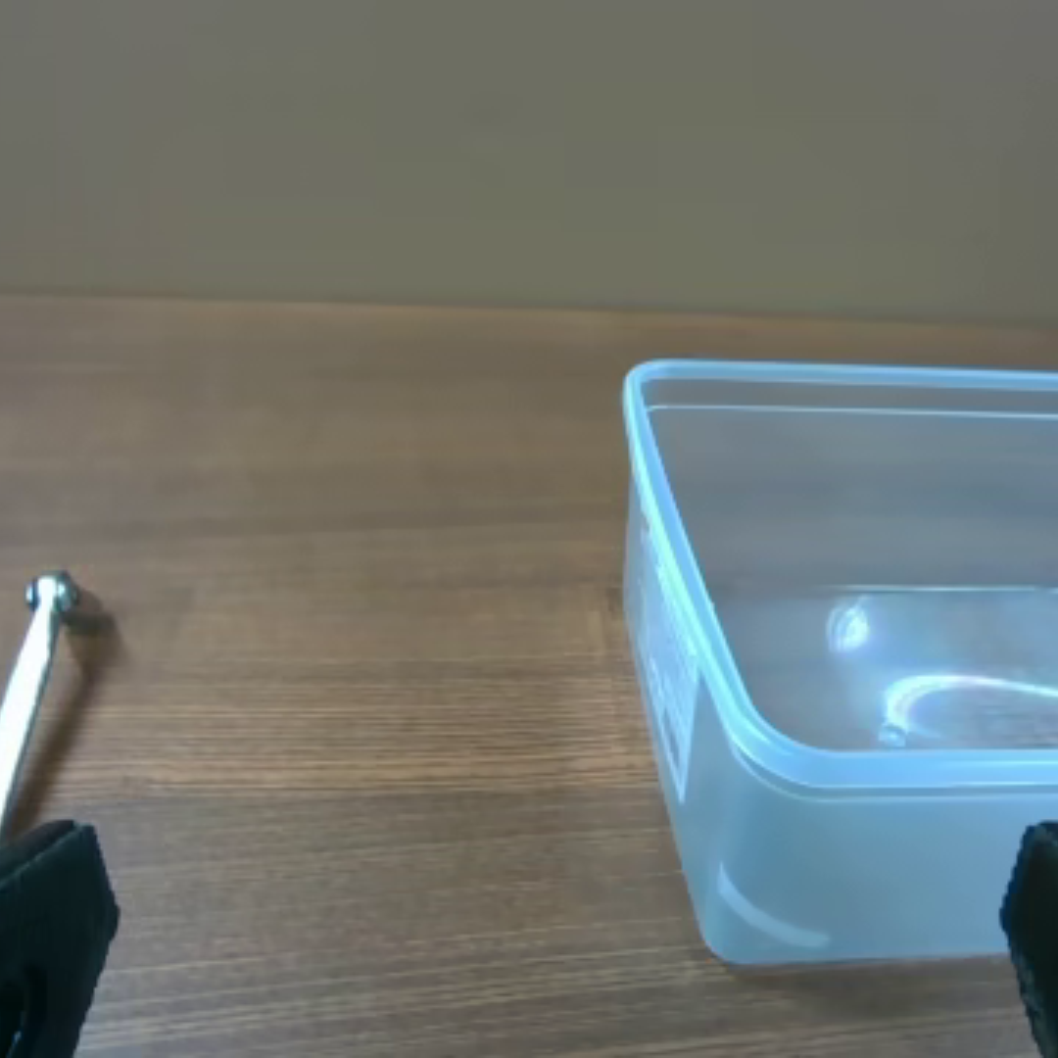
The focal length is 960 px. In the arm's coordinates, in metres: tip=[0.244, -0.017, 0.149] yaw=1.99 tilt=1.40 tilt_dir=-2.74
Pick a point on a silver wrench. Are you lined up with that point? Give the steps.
Silver wrench: pixel (10, 747)
Going straight down, the gripper lands: below the image
Gap right in the image ≈ -0.155 m
Gap up in the image ≈ 0.136 m
Image right, in the arm's axes = (cos(yaw), sin(yaw)) = (cos(1.99), sin(1.99)) = (-0.407, 0.913)
Image up, in the arm's axes = (-sin(yaw), cos(yaw)) = (-0.913, -0.407)
Move = gap right × image right + gap up × image up = -0.155 × (-0.407, 0.913) + 0.136 × (-0.913, -0.407) = (-0.061, -0.197) m
Target = tip + move = (0.244, -0.017) + (-0.061, -0.197) = (0.183, -0.214) m
Length of the move = √((-0.061)² + (-0.197)²) = 0.206 m
Lined up (within 0.02 m)? 0.206 ≥ 0.02, so no
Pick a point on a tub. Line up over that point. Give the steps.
Tub: pixel (859, 853)
Going straight down, the gripper lands: below the image
Gap right in the image ≈ 0.076 m
Gap up in the image ≈ 0.075 m
Image right, in the arm's axes = (cos(yaw), sin(yaw)) = (cos(1.99), sin(1.99)) = (-0.407, 0.913)
Image up, in the arm's axes = (-sin(yaw), cos(yaw)) = (-0.913, -0.407)
Move = gap right × image right + gap up × image up = 0.076 × (-0.407, 0.913) + 0.075 × (-0.913, -0.407) = (-0.099, 0.039) m
Target = tip + move = (0.244, -0.017) + (-0.099, 0.039) = (0.145, 0.022) m
Length of the move = √((-0.099)² + 0.039²) = 0.106 m
Lined up before moving (within 0.02 m)? 0.106 ≥ 0.02, so no
